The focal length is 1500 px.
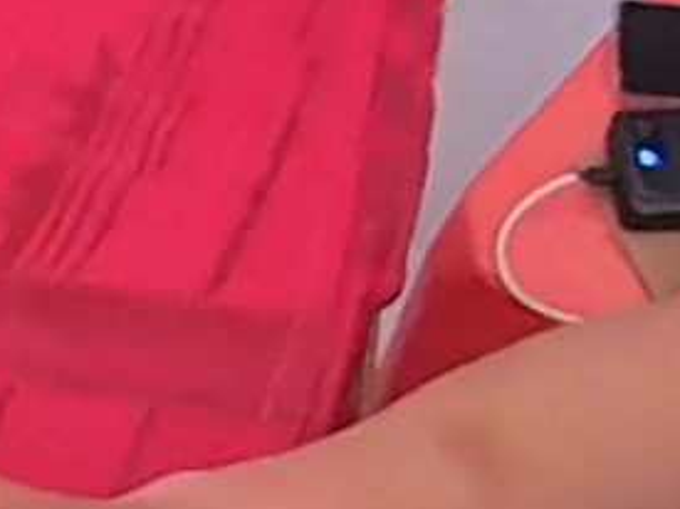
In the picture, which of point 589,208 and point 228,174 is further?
point 589,208

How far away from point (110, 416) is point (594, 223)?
49.1 centimetres

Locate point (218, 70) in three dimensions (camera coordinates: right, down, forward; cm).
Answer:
(-3.9, -5.9, 48.2)

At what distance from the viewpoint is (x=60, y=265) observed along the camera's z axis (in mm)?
442

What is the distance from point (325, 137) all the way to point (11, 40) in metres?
0.11

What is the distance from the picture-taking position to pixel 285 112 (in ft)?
1.56

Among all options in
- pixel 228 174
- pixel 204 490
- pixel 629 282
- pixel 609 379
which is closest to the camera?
pixel 204 490

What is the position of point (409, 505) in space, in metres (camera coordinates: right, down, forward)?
(0.015, 0.056, 0.334)

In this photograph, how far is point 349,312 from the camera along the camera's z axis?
0.44 meters

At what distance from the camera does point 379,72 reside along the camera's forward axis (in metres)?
0.48

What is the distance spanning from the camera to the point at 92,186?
45.9cm

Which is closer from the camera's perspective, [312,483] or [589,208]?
[312,483]

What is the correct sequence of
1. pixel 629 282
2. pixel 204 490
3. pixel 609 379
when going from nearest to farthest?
pixel 204 490 → pixel 609 379 → pixel 629 282

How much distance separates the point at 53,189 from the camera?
457 millimetres

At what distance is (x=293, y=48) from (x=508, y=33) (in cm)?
112.8

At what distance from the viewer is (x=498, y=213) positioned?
0.85 meters

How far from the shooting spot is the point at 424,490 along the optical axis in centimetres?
34.0

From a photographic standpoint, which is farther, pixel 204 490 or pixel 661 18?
pixel 661 18

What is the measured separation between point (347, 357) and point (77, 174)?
10.2 centimetres

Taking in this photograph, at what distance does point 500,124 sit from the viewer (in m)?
1.59

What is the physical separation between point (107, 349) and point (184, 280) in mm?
32

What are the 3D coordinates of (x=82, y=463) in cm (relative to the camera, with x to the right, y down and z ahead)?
(-7.0, 5.7, 40.8)

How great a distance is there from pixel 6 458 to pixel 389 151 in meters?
0.15
